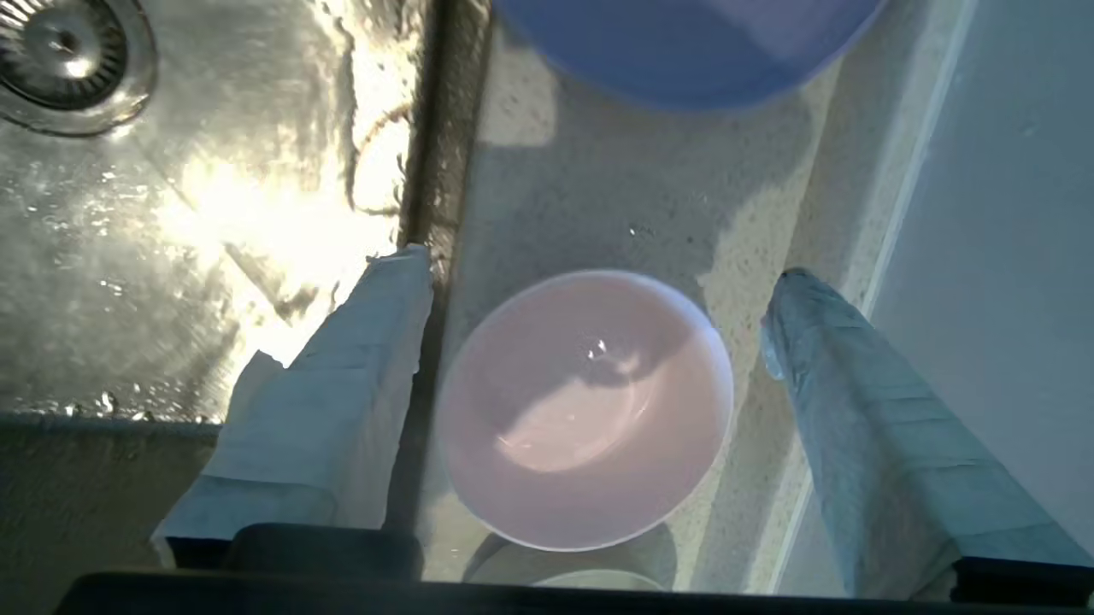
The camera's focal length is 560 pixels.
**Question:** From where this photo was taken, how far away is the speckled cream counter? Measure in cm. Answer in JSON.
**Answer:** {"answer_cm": 24.5}

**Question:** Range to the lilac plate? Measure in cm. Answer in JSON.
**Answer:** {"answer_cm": 21.4}

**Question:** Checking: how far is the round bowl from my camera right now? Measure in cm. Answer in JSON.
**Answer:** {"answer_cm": 26.9}

